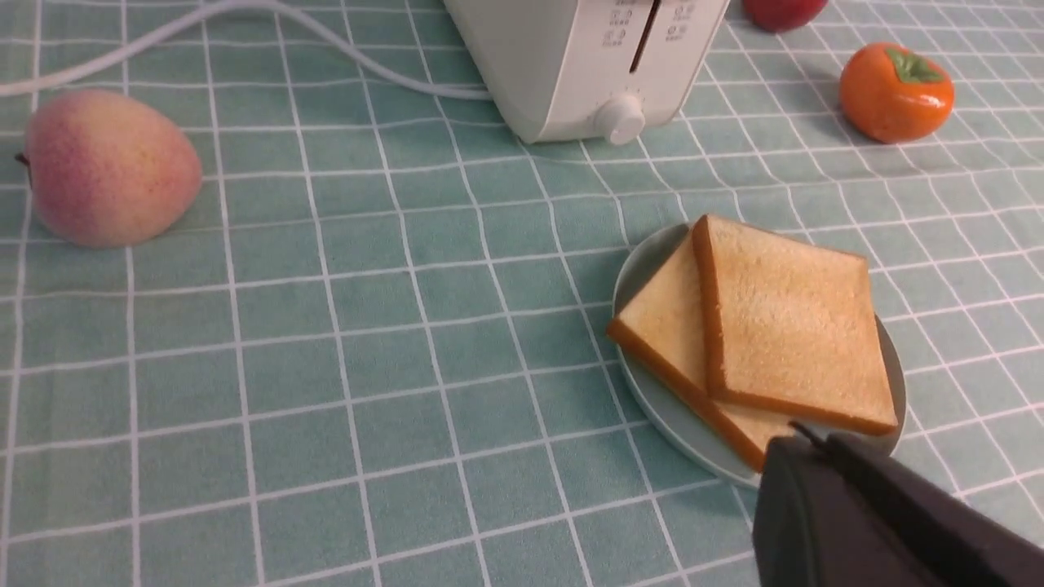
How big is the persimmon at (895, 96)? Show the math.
Actual span ≈ 8.7 cm
Edge pixels: (843, 70), (945, 121)
Span in the image = √((945 − 843)² + (121 − 70)²) = 114 px
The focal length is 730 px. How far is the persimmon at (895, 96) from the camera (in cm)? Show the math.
Depth = focal length × actual span / span in the image = 730 × 8.7 / 114 = 55.7 cm
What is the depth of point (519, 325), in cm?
42.2
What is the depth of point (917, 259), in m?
0.53
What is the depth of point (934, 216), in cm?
56.2
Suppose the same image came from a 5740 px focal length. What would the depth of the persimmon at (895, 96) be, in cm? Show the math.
Depth = focal length × actual span / span in the image = 5740 × 8.7 / 114 = 438.1 cm
